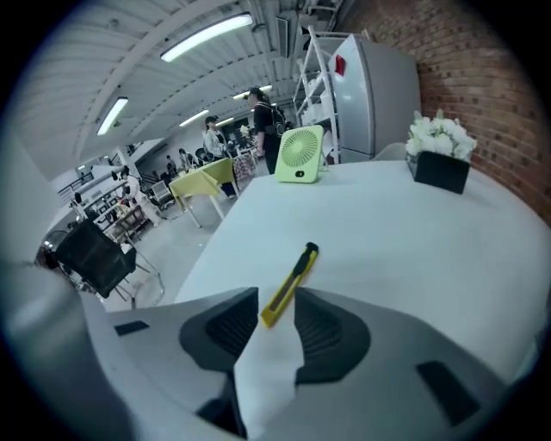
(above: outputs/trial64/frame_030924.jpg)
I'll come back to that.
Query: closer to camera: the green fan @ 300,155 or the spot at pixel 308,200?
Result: The spot at pixel 308,200
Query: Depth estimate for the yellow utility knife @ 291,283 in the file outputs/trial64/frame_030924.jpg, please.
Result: 12.6 centimetres
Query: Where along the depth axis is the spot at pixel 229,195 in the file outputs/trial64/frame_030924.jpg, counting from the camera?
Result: 255.8 centimetres
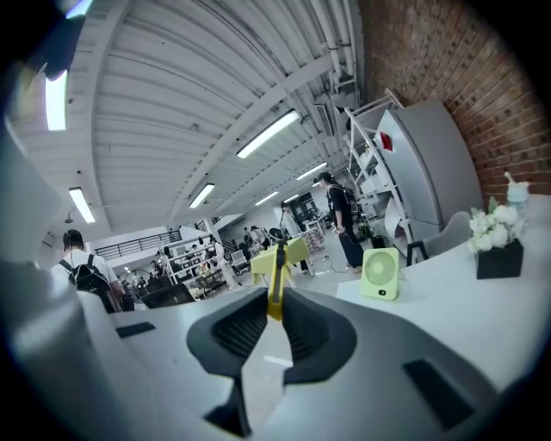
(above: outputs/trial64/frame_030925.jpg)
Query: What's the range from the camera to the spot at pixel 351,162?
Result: 262.1 centimetres
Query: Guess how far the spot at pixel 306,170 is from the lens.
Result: 435.5 centimetres
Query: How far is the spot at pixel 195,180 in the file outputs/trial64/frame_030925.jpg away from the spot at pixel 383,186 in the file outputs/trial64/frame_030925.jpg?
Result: 345.3 centimetres
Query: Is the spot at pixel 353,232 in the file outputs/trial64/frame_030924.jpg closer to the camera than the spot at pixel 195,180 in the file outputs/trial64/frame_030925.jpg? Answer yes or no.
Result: Yes
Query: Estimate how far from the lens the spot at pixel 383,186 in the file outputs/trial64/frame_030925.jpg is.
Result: 136.2 centimetres
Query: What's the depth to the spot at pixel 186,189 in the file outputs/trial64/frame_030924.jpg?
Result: 141.7 centimetres
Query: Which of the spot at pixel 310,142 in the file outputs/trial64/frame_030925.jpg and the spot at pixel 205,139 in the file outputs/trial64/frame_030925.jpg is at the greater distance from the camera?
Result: The spot at pixel 310,142 in the file outputs/trial64/frame_030925.jpg
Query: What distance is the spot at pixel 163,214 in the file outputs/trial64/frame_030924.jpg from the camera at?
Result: 323.2 centimetres
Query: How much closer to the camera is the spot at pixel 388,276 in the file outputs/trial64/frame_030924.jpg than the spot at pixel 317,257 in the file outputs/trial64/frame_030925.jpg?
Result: 306.3 centimetres
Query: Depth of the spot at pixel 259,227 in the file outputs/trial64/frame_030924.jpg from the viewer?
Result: 22.2 centimetres
